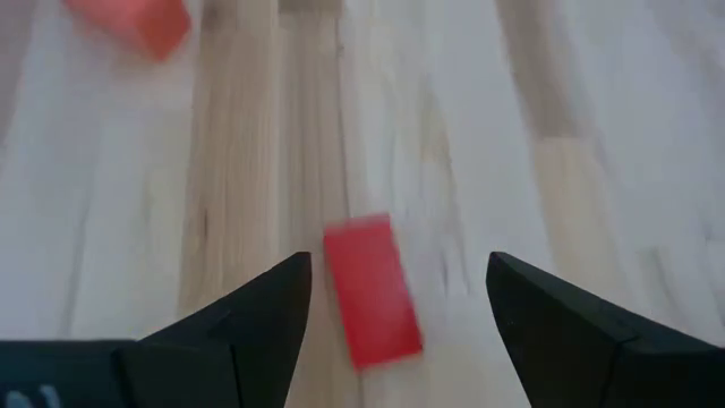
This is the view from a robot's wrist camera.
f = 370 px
Looking through the camera, which side of the orange block at [150, 23] does the red block at [360, 248] sit on, left or right? right
Which way would a fan aimed from the red block at [360, 248] at the orange block at [150, 23] push the air, right or left as seen by the camera? left
After mirroring the image left-to-right, which would appear higher, the orange block at [150, 23] or the red block at [360, 248]? the orange block
